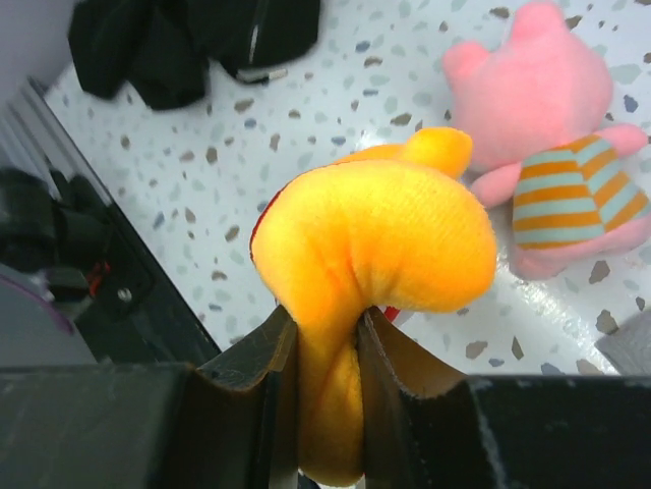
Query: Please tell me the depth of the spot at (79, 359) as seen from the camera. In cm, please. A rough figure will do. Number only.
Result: 47
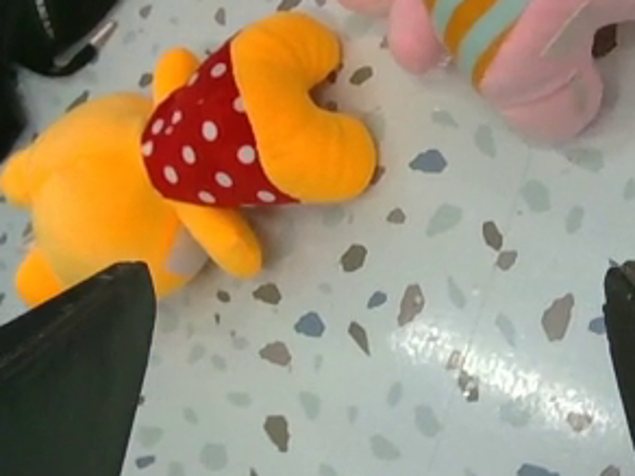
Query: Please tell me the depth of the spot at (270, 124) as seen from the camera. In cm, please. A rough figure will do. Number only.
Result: 38
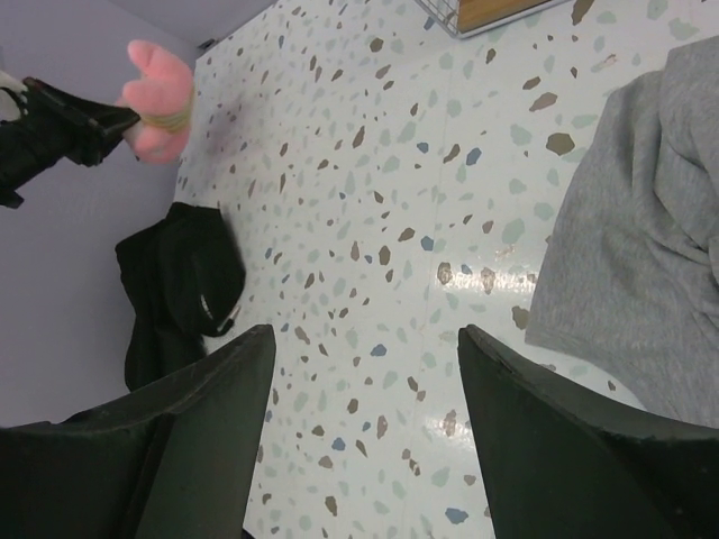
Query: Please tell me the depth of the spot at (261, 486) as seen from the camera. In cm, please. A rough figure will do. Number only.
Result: 50
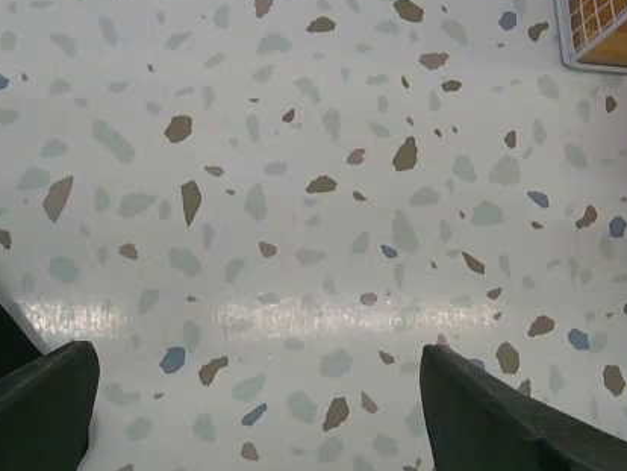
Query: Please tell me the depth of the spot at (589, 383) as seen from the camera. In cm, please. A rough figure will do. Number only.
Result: 36
